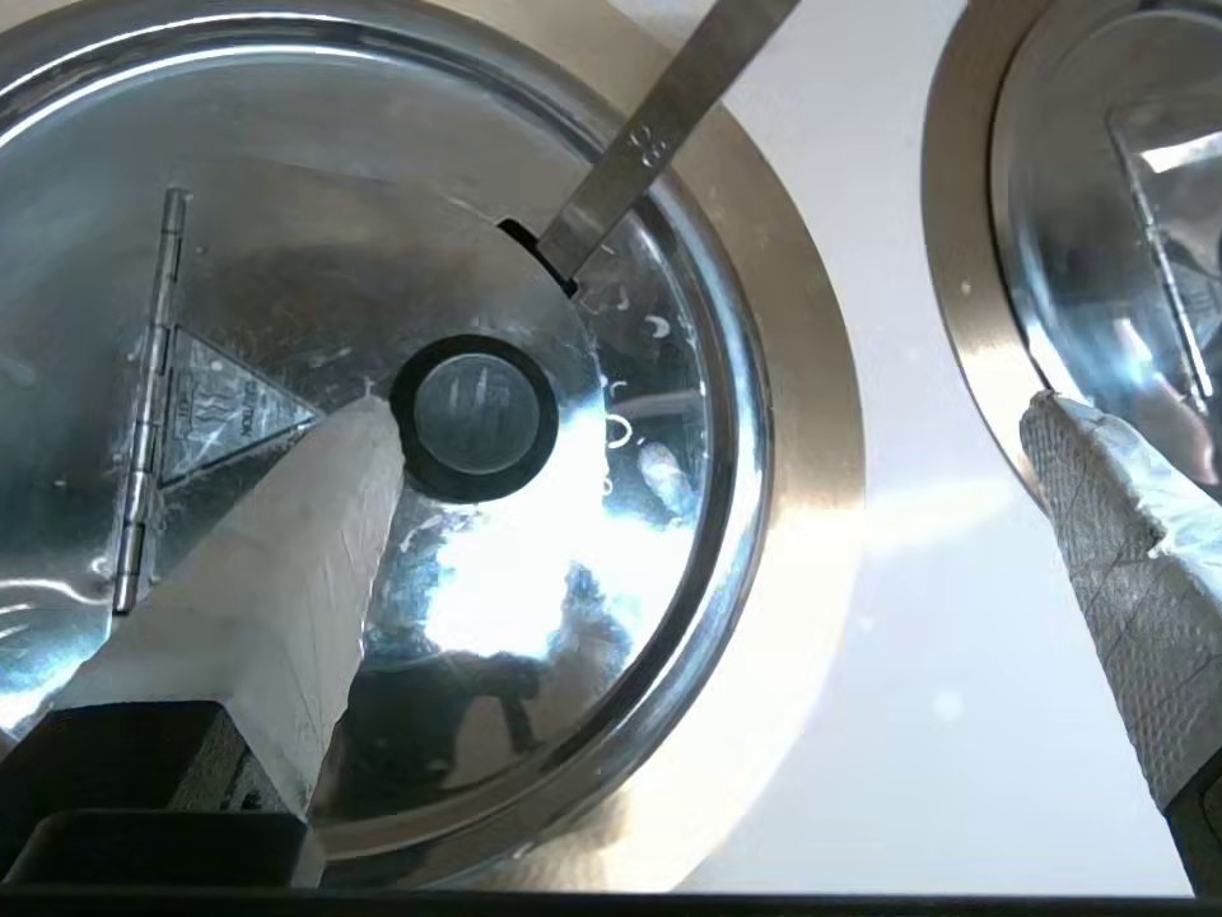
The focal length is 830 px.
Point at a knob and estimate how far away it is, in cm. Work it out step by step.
Position in the image: (474, 417)
Opposite edges: (456, 336), (497, 499)
Size in pixels = √((497 − 456)² + (499 − 336)²) = 168 px
True size ≈ 4.5 cm
Depth = focal length × true size / size in pixels = 830 × 4.5 / 168 = 22.2 cm
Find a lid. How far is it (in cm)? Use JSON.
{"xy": [17, 317], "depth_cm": 20.7}
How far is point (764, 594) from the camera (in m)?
0.258
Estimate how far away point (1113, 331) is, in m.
0.312
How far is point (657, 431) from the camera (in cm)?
25.7
